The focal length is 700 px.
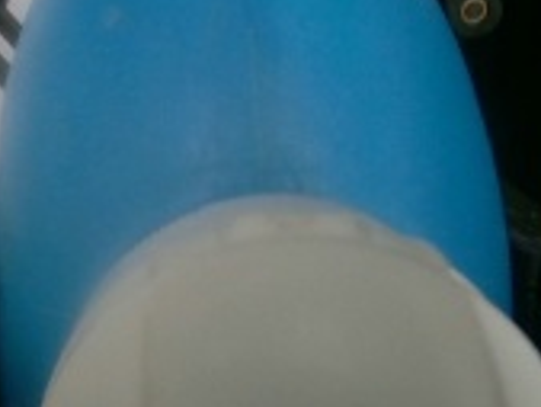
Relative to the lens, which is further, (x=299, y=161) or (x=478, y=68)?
(x=478, y=68)

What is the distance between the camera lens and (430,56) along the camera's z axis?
0.237 ft

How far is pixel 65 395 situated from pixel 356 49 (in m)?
0.040

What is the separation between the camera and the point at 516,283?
0.273ft

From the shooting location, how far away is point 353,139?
64 mm

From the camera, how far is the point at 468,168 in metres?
0.073

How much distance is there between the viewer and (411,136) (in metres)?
0.067

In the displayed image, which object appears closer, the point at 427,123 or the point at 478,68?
the point at 427,123

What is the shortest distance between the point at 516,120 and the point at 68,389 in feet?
1.516

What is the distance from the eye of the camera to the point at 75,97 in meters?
0.064

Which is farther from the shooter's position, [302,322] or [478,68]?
[478,68]

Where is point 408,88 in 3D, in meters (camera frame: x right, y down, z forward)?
(0.013, -0.011, 0.069)

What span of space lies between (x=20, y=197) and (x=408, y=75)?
0.130ft

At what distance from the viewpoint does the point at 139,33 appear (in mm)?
63

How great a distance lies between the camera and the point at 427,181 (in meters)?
0.067

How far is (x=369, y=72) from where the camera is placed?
6.6cm

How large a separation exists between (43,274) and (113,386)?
0.019m

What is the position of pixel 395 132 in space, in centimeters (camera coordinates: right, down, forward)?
(1.1, -0.7, 6.6)

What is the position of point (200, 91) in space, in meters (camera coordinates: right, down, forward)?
(-0.006, -0.010, 0.061)

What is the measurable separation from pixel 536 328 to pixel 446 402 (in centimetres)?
3.3
